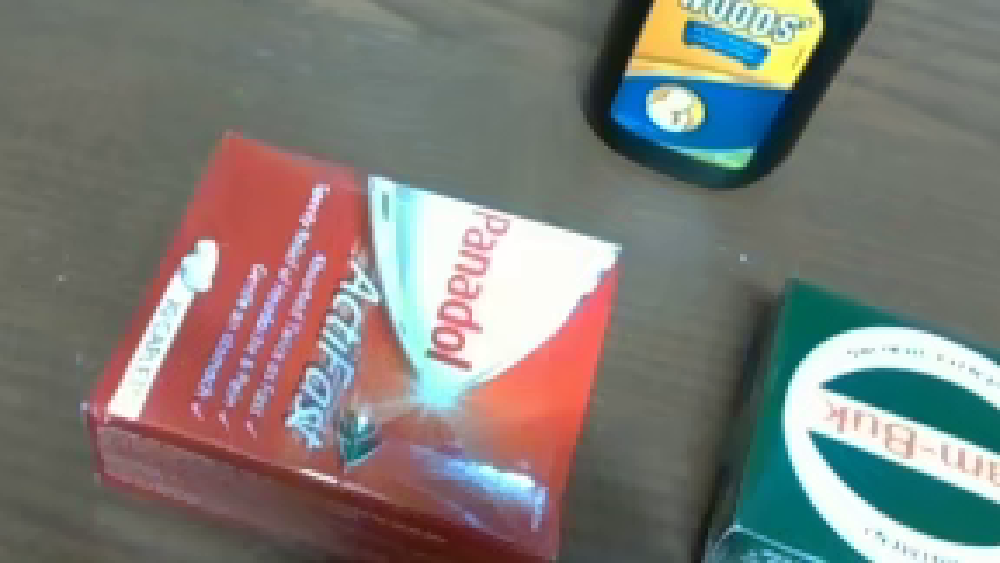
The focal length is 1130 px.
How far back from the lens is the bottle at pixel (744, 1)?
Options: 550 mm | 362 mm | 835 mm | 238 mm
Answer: 238 mm
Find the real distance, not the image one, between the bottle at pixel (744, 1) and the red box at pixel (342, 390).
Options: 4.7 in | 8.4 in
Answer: 4.7 in
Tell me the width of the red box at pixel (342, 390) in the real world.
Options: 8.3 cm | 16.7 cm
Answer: 8.3 cm
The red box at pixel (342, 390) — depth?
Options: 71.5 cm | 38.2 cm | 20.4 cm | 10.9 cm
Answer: 20.4 cm
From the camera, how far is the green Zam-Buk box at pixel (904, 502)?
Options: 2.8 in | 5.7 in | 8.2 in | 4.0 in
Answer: 8.2 in
